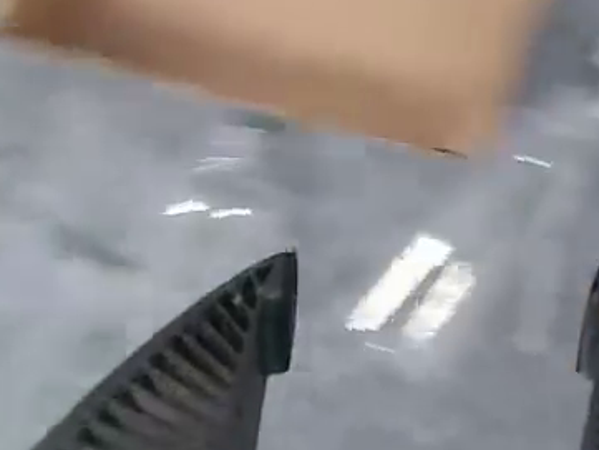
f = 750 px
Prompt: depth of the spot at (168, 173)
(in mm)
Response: 279

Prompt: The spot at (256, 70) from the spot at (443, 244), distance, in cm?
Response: 9.6

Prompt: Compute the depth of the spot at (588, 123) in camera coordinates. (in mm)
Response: 262

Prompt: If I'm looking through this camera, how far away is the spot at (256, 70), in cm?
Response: 28.3

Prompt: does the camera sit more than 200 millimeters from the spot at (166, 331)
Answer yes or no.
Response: No.

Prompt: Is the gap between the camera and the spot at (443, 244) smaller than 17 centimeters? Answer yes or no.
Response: No.

